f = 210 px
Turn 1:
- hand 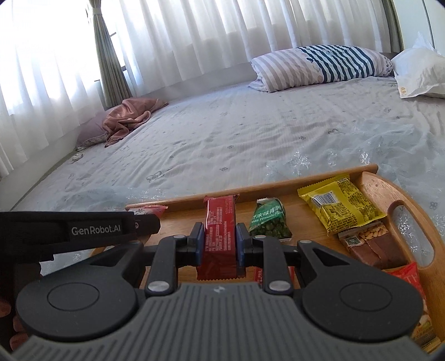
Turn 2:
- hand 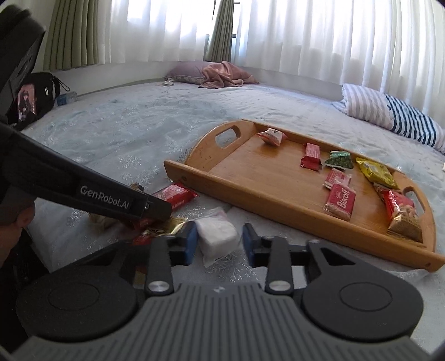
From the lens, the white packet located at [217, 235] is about 14 cm away.
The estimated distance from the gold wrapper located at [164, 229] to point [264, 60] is 179 cm.
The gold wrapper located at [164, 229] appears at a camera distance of 16 cm.
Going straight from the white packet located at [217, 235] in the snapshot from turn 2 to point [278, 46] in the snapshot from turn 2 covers 180 cm.
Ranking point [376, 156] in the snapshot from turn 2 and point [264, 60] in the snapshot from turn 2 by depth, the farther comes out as point [264, 60] in the snapshot from turn 2.
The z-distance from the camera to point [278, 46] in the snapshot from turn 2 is 145 cm.
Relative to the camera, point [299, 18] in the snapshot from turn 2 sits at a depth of 123 cm.
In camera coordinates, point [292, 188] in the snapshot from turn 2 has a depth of 25 cm.
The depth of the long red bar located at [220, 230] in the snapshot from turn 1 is 13 cm.
